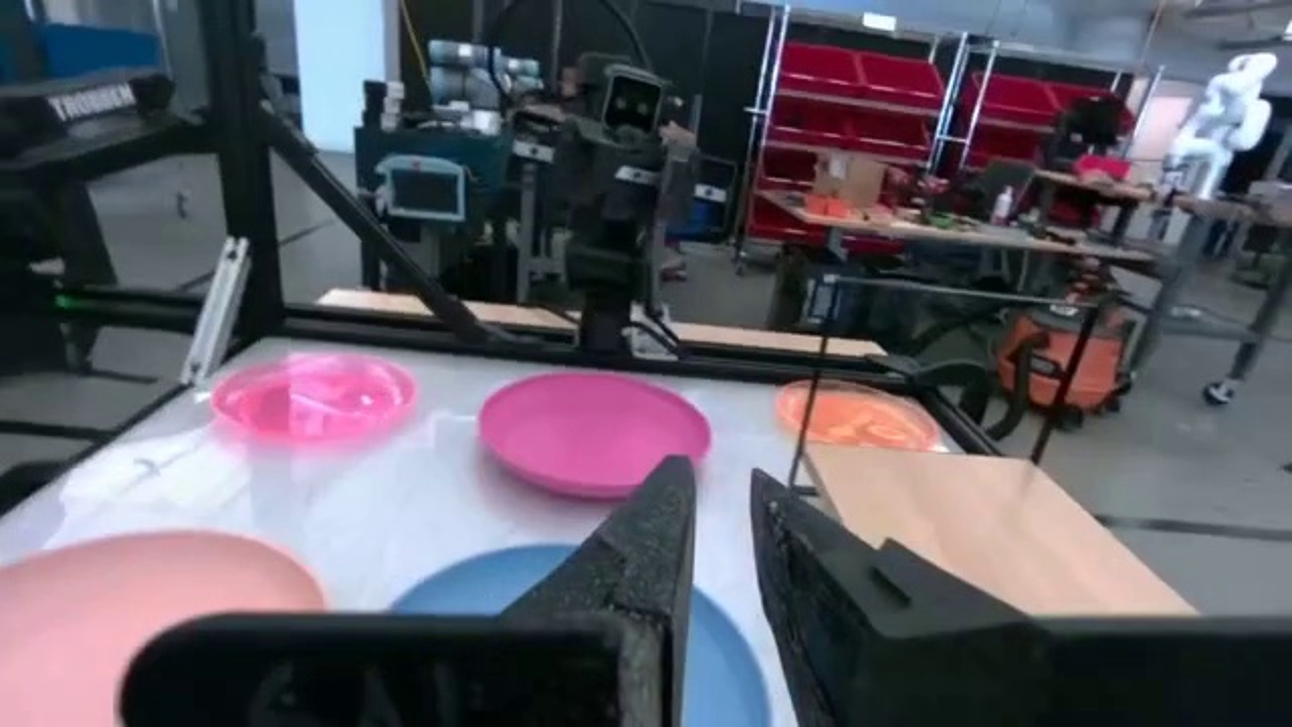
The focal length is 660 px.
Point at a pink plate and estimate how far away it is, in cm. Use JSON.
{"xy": [580, 431], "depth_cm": 56.4}
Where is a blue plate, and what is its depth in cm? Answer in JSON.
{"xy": [473, 588], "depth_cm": 34.7}
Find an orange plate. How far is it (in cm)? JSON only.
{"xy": [863, 417], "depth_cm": 63.0}
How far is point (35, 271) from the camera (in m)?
0.66
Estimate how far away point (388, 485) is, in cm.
46.1
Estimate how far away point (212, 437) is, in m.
0.48
